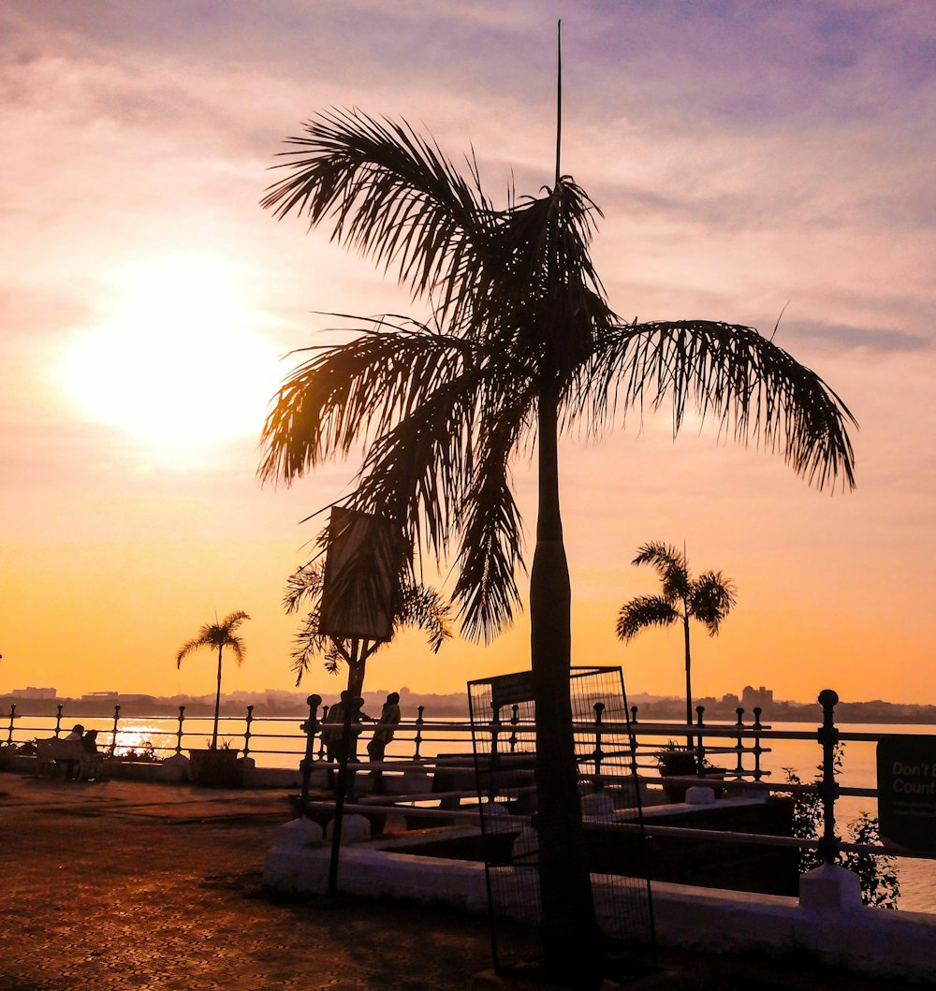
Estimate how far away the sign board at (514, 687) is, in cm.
727.0
